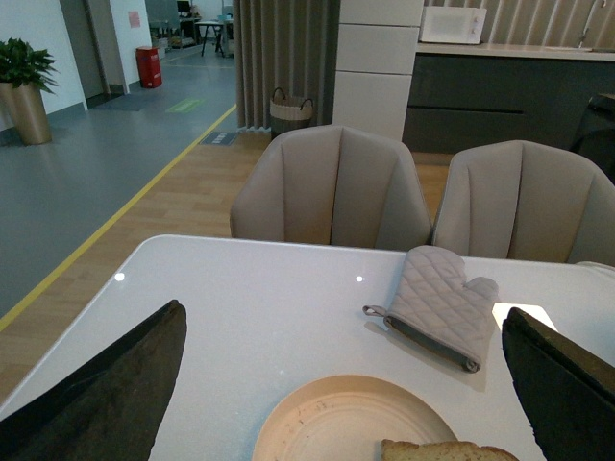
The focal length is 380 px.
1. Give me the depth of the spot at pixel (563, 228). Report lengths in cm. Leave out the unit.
88.7
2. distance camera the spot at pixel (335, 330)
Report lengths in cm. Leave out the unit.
57.5
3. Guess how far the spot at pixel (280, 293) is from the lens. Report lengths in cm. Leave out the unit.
65.1
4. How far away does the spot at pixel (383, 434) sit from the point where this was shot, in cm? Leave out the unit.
42.7
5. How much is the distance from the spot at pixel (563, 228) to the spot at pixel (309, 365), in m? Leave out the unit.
0.726
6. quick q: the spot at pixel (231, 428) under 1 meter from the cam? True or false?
true
